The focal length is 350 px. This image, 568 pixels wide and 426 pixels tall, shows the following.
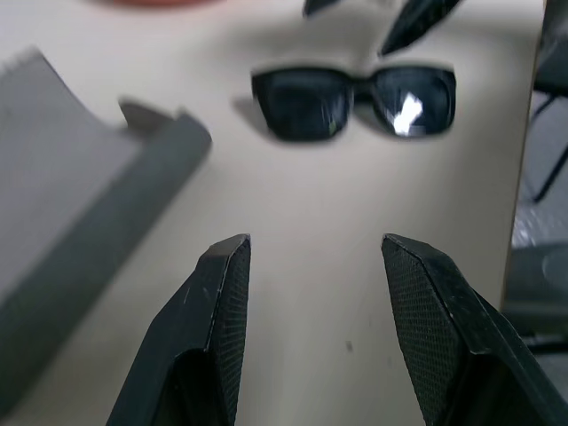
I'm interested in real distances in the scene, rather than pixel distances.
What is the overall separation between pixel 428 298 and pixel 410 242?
0.080ft

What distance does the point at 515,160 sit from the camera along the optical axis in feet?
0.79

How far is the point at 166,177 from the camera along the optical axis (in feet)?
0.58

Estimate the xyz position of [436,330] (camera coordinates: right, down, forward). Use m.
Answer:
(0.029, 0.023, 0.068)

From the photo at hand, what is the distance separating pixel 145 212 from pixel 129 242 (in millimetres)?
16

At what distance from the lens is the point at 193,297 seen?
2.67 inches

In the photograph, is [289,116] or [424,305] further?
[289,116]

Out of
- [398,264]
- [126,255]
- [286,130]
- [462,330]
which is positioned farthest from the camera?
[286,130]

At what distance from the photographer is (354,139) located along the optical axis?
247 mm

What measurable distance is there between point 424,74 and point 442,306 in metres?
0.21

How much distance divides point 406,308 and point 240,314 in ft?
0.13

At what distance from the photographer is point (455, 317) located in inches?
2.48

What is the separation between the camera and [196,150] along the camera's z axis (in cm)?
19.0

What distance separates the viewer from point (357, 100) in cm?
25.2

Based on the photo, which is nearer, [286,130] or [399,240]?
[399,240]

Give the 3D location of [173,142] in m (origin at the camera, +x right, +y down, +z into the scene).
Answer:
(-0.057, -0.036, 0.180)

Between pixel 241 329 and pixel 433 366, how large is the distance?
0.140 ft

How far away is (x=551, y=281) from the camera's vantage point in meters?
0.36

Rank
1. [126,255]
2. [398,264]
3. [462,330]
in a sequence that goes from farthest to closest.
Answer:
[126,255], [398,264], [462,330]

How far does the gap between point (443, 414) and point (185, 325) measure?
1.98 inches

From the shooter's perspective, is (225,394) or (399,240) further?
(399,240)

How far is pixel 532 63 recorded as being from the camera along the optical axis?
1.016 feet

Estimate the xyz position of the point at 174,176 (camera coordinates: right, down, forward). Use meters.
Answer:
(-0.057, -0.019, 0.181)
